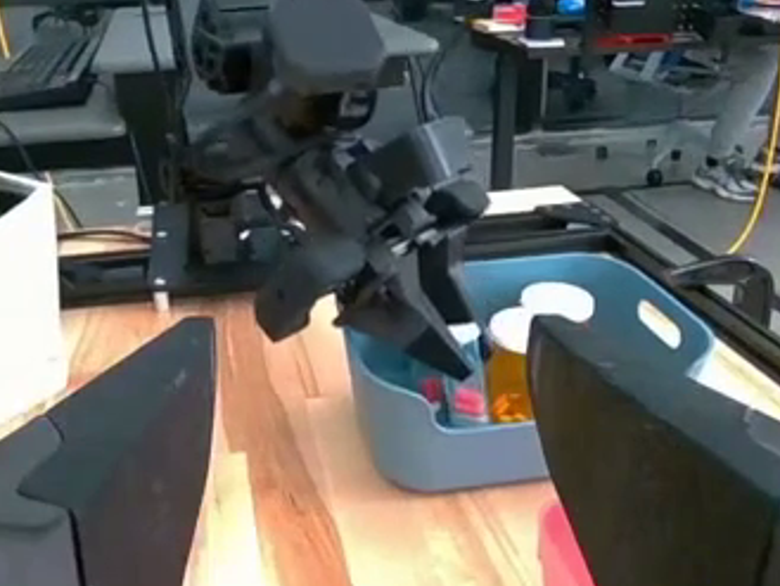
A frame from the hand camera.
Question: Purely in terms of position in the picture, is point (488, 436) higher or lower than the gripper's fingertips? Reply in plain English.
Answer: In the picture, point (488, 436) appears lower than the gripper's fingertips.

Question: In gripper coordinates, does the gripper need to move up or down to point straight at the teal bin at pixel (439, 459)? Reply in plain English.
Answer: It's down in the gripper's frame.

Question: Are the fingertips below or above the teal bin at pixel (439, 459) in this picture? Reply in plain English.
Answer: The fingertips appear above the teal bin at pixel (439, 459) in the picture.

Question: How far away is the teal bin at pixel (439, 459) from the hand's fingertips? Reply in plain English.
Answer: About 336 millimetres.

